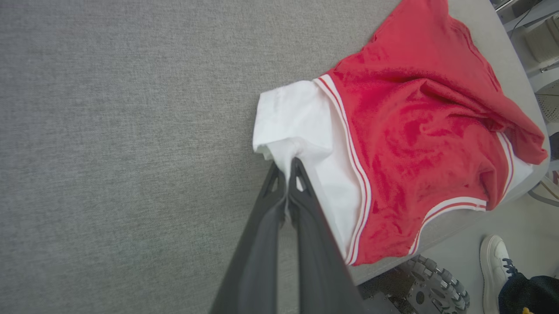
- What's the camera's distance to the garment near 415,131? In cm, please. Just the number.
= 21.4
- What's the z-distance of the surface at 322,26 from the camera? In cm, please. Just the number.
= 20.5
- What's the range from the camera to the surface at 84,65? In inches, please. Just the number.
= 5.2
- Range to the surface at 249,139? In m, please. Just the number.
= 0.162
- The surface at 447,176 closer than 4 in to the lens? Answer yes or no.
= no
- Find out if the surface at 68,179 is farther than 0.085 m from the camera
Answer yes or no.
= yes
